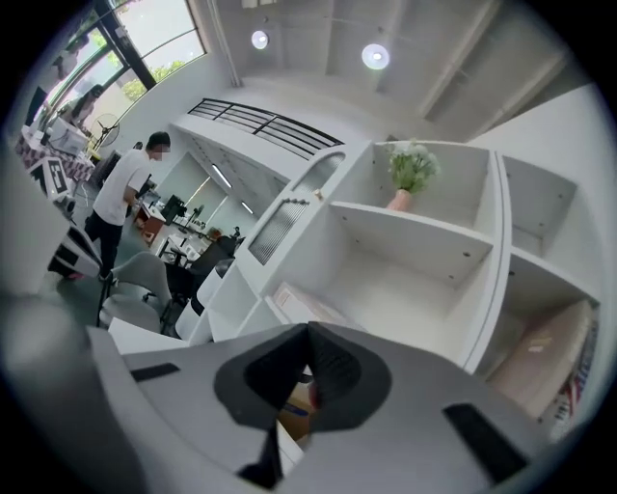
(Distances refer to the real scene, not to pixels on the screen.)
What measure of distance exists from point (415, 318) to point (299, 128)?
3.505 meters

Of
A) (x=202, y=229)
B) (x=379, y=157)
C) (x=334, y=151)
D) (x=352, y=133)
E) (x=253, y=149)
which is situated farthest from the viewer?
(x=202, y=229)

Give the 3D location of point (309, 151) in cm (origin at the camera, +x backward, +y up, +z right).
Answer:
(-243.7, 179.9, 3.2)

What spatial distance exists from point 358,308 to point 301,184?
19.81 inches

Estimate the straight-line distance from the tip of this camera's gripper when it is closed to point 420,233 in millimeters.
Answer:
296

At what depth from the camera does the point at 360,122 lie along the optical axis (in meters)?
2.650

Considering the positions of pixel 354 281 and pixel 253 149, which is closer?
pixel 354 281

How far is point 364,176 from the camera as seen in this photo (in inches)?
18.62

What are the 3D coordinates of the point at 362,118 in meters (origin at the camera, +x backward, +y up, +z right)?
(-2.554, 2.958, 1.223)

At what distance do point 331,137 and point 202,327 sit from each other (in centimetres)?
335.2

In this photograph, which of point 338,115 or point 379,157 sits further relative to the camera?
point 338,115

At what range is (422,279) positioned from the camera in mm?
364

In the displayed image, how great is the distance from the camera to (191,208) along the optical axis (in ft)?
16.838

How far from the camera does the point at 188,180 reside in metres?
4.685

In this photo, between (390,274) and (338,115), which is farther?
(338,115)

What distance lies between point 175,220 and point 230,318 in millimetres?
6755

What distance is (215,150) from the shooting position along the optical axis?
3162mm

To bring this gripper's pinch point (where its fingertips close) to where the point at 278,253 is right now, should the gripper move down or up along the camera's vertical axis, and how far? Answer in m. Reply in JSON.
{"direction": "up", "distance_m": 0.039}

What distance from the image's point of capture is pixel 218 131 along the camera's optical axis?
7.366 ft

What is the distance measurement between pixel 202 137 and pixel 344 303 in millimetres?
3919

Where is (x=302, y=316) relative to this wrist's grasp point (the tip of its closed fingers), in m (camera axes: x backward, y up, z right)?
(-0.163, -0.082, -0.005)

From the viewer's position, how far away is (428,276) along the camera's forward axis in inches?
14.02

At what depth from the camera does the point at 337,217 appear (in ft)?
1.451

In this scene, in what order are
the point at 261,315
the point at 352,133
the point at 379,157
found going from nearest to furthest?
the point at 261,315 → the point at 379,157 → the point at 352,133

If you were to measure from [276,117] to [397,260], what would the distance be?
3762 mm

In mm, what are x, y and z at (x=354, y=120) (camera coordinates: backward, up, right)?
(-2658, 2973, 1068)

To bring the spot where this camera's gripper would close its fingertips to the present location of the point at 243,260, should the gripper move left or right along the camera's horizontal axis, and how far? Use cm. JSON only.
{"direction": "left", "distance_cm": 22.6}
